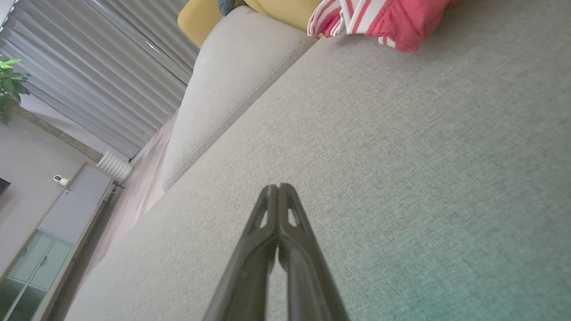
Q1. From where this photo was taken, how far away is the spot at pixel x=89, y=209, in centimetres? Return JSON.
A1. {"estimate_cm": 252}

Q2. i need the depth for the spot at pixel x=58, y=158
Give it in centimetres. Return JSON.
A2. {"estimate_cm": 290}

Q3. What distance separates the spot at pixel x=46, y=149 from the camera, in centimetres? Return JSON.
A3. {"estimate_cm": 287}

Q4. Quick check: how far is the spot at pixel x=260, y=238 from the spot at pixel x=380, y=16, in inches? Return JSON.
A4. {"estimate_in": 7}

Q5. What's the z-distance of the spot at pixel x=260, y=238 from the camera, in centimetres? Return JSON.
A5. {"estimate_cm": 8}

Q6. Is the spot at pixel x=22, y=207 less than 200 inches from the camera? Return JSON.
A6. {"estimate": true}

